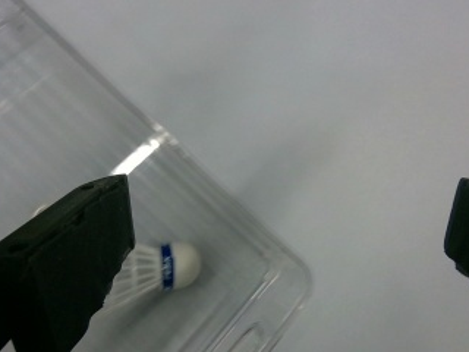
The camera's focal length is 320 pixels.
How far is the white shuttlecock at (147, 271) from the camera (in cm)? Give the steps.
True size ≈ 2.9 cm
Edges: (138, 243), (153, 289)
Size in pixels = √((153 − 138)² + (289 − 243)²) = 48 px
Depth = focal length × true size ÷ size in pixels = 320 × 2.9 ÷ 48 = 19.3 cm
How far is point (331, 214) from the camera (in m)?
0.22
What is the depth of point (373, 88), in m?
0.24
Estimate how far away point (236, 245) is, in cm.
20.3
